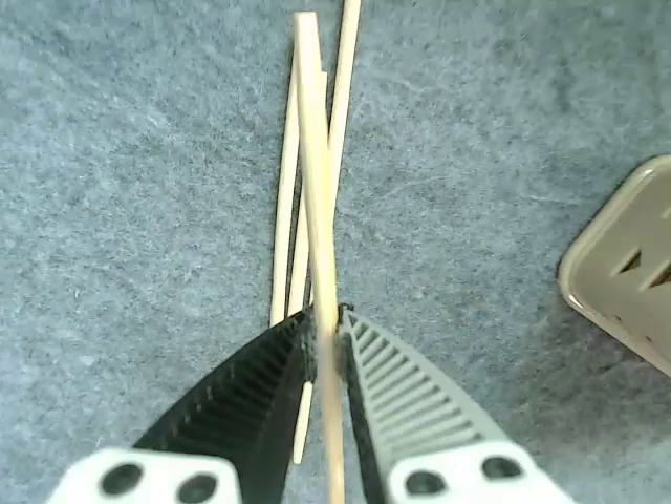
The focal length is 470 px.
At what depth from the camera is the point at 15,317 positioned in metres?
0.186

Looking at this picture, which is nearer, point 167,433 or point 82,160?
point 167,433

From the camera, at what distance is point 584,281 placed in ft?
0.614

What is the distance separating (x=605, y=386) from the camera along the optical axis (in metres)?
0.216

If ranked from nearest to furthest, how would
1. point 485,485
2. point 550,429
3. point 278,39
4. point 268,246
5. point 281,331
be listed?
point 485,485, point 281,331, point 278,39, point 268,246, point 550,429

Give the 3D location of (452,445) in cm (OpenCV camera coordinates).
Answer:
(2.0, 3.3, 8.2)

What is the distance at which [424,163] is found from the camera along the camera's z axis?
183 millimetres

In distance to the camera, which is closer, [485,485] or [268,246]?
[485,485]

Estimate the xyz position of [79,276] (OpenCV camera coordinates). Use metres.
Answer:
(-0.100, 0.010, 0.185)

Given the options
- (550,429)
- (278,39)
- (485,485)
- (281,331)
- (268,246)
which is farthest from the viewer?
(550,429)

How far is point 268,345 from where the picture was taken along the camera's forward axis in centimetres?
10.8

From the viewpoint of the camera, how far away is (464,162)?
184 millimetres

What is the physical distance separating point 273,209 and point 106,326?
82 millimetres

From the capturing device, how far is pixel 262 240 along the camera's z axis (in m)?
0.187

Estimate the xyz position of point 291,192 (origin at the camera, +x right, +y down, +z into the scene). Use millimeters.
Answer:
(-17, -23, 181)

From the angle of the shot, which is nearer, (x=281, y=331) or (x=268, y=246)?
(x=281, y=331)

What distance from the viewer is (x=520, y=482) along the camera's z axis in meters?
0.071

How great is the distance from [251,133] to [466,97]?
0.267ft

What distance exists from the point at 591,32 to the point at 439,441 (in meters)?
0.165

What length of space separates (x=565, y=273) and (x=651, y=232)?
3.6 centimetres

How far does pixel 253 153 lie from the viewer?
0.178 metres

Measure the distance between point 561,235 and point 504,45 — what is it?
0.078 m

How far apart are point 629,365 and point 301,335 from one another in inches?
6.93
